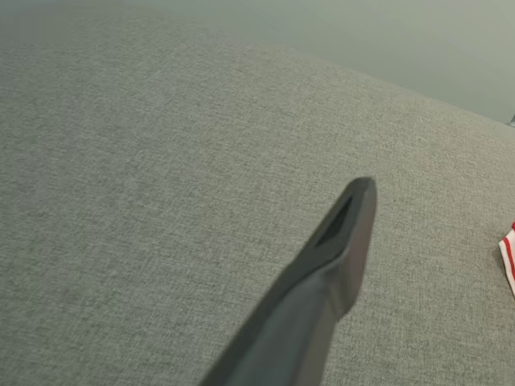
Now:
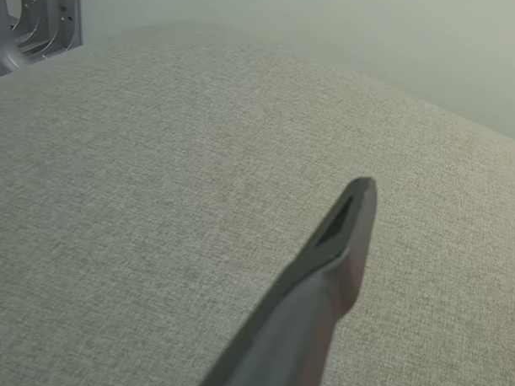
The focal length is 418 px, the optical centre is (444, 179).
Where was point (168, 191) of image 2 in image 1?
[43, 200]
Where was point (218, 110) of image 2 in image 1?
[109, 99]
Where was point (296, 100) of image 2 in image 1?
[206, 81]
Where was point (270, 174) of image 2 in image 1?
[172, 168]
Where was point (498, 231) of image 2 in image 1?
[440, 209]
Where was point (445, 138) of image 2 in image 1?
[382, 112]
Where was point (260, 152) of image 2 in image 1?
[160, 144]
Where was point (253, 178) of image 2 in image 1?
[149, 175]
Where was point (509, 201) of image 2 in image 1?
[453, 175]
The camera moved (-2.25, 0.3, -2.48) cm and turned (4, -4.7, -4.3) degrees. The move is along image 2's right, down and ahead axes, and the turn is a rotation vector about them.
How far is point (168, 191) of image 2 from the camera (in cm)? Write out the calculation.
In image 1: (43, 200)
Lens distortion: too large to triangulate
Depth ~ 23.5 cm
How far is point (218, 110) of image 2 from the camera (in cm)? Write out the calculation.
In image 1: (109, 99)
Lens distortion: too large to triangulate
Depth ~ 30.6 cm
